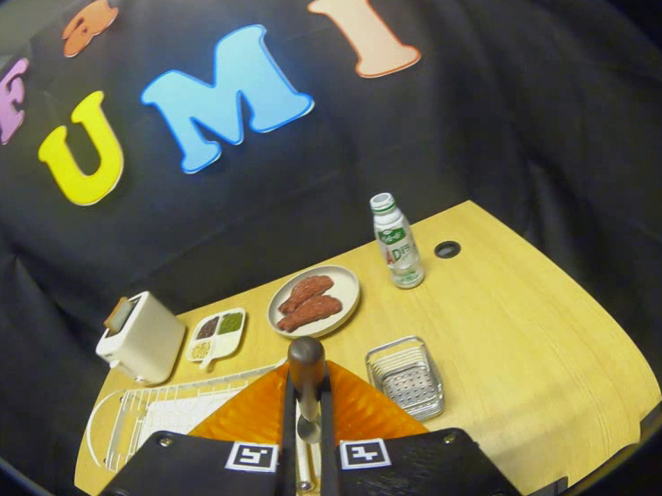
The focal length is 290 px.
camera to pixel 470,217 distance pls ~61.5 centimetres
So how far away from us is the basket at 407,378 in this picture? ~28.5 centimetres
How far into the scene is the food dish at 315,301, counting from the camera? ~56.8 centimetres
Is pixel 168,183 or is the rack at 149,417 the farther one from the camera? pixel 168,183
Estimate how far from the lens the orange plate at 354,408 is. ~9.7 centimetres
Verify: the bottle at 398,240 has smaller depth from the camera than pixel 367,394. no
